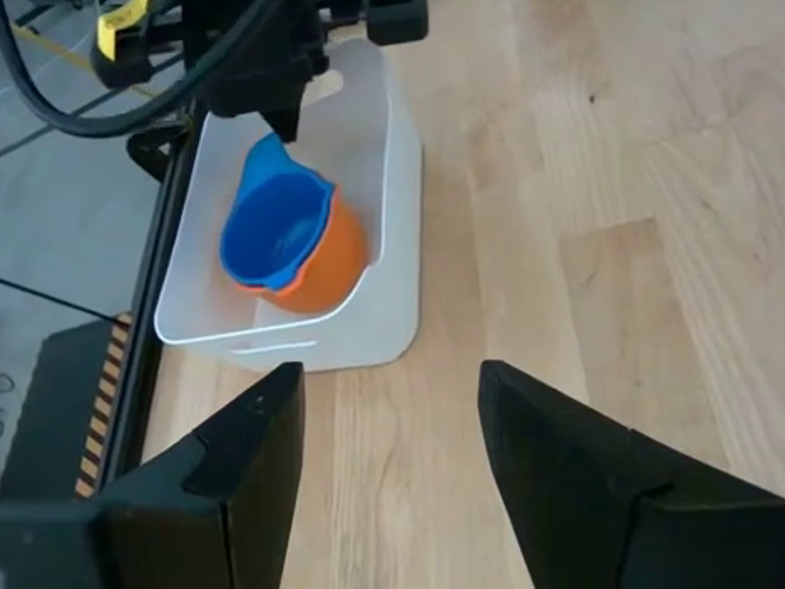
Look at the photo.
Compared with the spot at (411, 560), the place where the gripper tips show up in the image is higher.
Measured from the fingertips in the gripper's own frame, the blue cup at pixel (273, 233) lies 6.0 cm left, 3.0 cm down and 25.5 cm forward.
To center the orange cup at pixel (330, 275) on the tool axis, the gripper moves 2.1 cm left and 4.4 cm down.
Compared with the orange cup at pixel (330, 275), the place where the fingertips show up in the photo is lower.
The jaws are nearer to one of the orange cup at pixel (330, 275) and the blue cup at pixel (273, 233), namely the orange cup.
